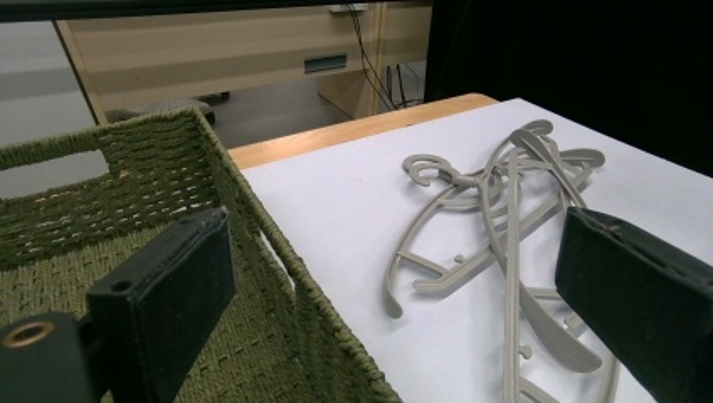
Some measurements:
For the surface at (300, 318) and the basket wall seen at (152, 168), which is farther from the camera?
The basket wall seen at (152, 168)
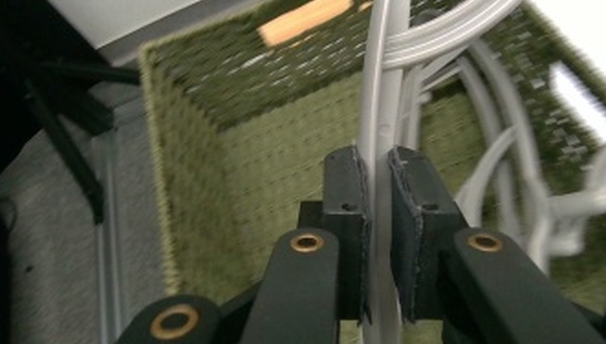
For the surface at (141, 30) and the basket seen at (248, 158), which is farther from the camera?
The surface at (141, 30)
